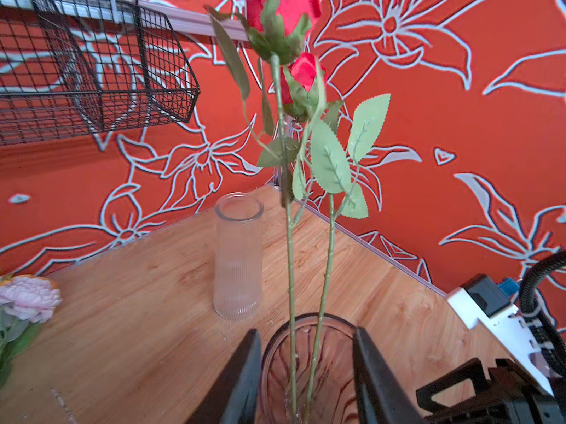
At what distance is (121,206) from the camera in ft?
1.709

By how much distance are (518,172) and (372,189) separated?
0.979 ft

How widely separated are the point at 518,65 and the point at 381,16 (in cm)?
27.2

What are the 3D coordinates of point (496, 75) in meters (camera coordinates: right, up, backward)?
(0.381, 0.228, -0.381)

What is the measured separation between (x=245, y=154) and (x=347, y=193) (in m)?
0.545

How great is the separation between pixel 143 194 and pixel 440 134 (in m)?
0.649

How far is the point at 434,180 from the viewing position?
511 millimetres

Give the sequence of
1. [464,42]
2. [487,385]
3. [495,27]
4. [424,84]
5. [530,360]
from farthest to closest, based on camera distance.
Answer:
1. [424,84]
2. [464,42]
3. [495,27]
4. [487,385]
5. [530,360]

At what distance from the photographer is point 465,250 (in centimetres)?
51.7

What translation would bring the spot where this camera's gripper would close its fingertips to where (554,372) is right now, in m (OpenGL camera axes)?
(0.231, -0.086, -0.096)

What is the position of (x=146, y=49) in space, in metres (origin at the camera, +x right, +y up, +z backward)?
(-0.219, 0.246, -0.399)

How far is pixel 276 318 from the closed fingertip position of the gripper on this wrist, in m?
0.368

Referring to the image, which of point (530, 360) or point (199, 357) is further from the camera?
point (199, 357)

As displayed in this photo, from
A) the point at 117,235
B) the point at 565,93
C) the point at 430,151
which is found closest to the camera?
the point at 565,93

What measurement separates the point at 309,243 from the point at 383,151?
28.7cm

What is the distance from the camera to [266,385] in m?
0.168

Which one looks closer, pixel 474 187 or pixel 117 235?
pixel 474 187

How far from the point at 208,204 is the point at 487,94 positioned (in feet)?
2.205

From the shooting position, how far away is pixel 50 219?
1.469 feet

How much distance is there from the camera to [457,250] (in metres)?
0.529

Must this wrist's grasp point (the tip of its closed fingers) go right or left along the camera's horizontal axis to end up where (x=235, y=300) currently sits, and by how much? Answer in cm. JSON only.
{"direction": "left", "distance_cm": 8.4}

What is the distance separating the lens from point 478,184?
455mm

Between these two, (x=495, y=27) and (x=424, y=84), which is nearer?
(x=495, y=27)

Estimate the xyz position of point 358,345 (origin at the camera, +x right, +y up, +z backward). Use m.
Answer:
(0.026, -0.041, -0.078)

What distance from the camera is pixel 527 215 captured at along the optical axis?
1.368 ft

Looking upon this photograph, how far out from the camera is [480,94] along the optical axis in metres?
0.405

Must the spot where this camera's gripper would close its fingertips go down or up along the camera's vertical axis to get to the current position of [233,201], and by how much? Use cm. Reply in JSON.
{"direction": "up", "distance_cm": 6.3}
